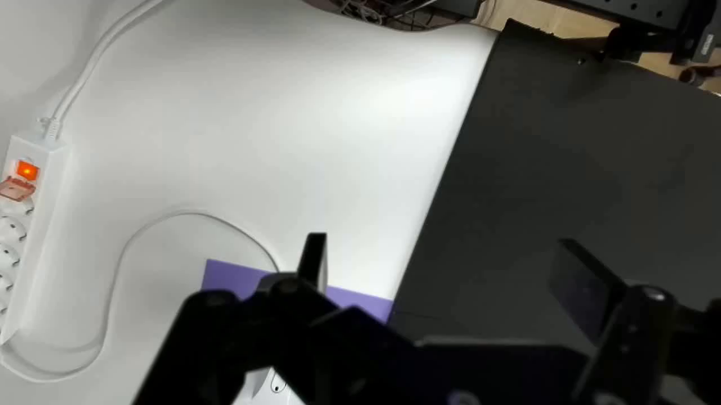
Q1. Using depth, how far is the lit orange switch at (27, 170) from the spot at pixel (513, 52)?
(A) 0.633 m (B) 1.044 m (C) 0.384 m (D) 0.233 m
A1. (A)

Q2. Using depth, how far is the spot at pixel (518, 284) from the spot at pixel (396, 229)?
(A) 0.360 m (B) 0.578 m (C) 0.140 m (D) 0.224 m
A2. (D)

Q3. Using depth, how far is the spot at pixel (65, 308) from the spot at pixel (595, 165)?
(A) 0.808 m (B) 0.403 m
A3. (A)

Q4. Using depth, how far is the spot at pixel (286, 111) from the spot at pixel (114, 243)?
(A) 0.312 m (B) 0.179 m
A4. (A)

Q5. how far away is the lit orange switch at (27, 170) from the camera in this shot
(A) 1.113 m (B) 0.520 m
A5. (B)

